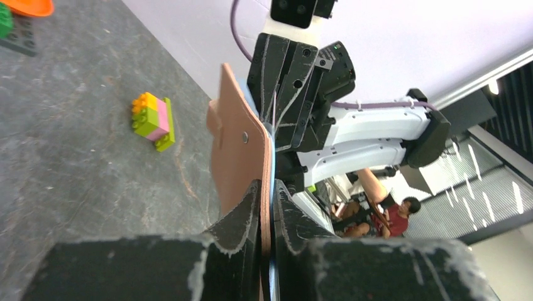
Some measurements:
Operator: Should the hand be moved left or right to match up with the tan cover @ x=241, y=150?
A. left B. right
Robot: A
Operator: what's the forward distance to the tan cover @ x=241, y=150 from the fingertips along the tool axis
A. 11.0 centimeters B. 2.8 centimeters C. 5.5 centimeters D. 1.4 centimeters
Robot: B
